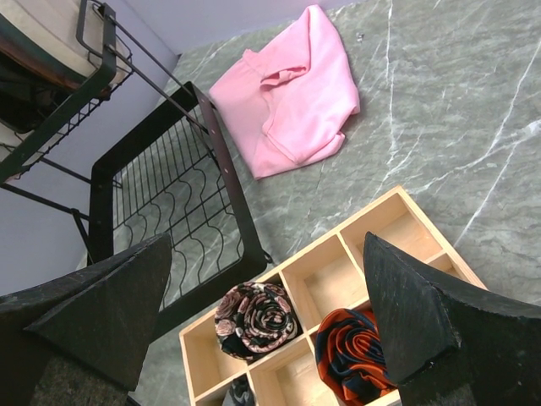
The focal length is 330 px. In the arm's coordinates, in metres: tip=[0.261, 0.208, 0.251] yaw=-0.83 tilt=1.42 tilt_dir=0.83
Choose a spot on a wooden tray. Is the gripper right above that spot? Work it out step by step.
Wooden tray: at (322, 278)
Spot straight below the gripper: (403, 323)
Gap right in the picture ≈ -0.081 m
Gap up in the picture ≈ 0.057 m
Picture right, in the arm's axes = (cos(yaw), sin(yaw)) = (cos(-0.83), sin(-0.83)) = (0.675, -0.738)
Picture up, in the arm's axes = (-sin(yaw), cos(yaw)) = (0.738, 0.675)
Move = gap right × picture right + gap up × picture up = -0.081 × (0.675, -0.738) + 0.057 × (0.738, 0.675) = (-0.013, 0.098) m
Goal = tip + move = (0.261, 0.208) + (-0.013, 0.098) = (0.248, 0.306) m
Distance to move = √((-0.013)² + 0.098²) = 0.099 m
Lined up (within 0.02 m)? 0.099 ≥ 0.02, so no
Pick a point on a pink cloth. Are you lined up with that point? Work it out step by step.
Pink cloth: at (286, 99)
Spot straight below the gripper: (403, 323)
Gap right in the picture ≈ -0.110 m
Gap up in the picture ≈ 0.341 m
Picture right, in the arm's axes = (cos(yaw), sin(yaw)) = (cos(-0.83), sin(-0.83)) = (0.675, -0.738)
Picture up, in the arm's axes = (-sin(yaw), cos(yaw)) = (0.738, 0.675)
Move = gap right × picture right + gap up × picture up = -0.110 × (0.675, -0.738) + 0.341 × (0.738, 0.675) = (0.177, 0.311) m
Goal = tip + move = (0.261, 0.208) + (0.177, 0.311) = (0.438, 0.519) m
Distance to move = √(0.177² + 0.311²) = 0.358 m
Lined up (within 0.02 m)? 0.358 ≥ 0.02, so no
